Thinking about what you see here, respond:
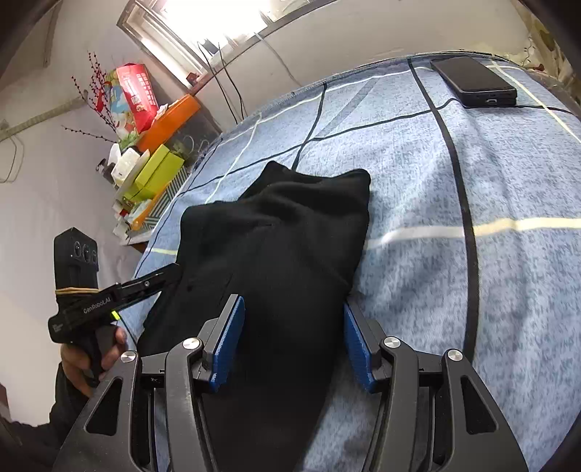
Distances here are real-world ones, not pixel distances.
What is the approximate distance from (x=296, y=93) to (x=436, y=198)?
0.36 m

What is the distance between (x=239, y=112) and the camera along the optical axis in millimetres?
672

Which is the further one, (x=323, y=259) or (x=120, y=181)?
(x=120, y=181)

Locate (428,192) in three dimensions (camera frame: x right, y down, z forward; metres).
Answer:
(0.089, -0.032, 0.121)

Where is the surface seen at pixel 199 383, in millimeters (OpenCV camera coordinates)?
(-31, 49, 62)

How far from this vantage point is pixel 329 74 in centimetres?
47.6

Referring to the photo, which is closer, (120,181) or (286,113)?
(286,113)

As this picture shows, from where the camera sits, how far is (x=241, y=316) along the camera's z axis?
11.4 cm

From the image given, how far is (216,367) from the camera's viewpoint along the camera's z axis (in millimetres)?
69

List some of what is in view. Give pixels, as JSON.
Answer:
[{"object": "black phone", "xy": [472, 82]}]

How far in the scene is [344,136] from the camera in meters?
0.22

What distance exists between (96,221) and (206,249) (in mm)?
1170

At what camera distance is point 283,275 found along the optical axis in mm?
127

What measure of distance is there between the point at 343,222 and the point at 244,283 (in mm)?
74

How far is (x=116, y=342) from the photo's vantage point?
6.63 inches

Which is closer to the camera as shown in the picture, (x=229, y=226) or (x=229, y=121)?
(x=229, y=226)

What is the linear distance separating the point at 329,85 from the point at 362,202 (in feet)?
1.02

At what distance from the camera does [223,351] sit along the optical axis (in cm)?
7.9
